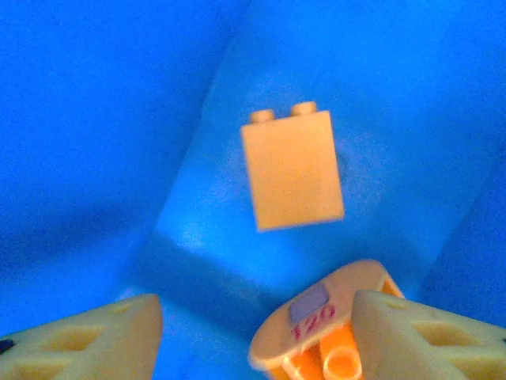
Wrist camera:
You point straight at the orange lego at (x=304, y=342) after moving 0.7 in right and 0.9 in down.
Seen from the gripper's frame, the fingertips reach the small yellow lego at (x=290, y=150) by moving 0.5 in right, 1.5 in up and 1.4 in forward.
The orange lego at (x=304, y=342) is at a depth of 4.3 in.
